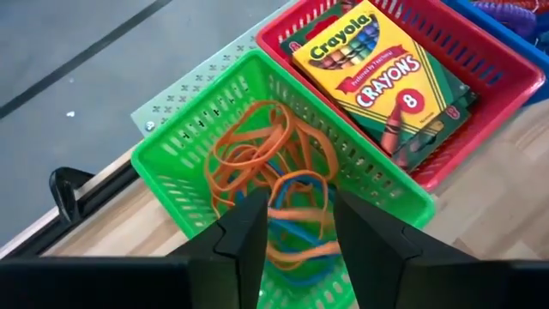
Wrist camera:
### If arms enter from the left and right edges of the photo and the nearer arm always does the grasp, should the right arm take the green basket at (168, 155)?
No

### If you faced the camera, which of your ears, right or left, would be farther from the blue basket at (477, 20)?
Right

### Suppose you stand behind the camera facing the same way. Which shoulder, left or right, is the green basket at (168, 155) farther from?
Right

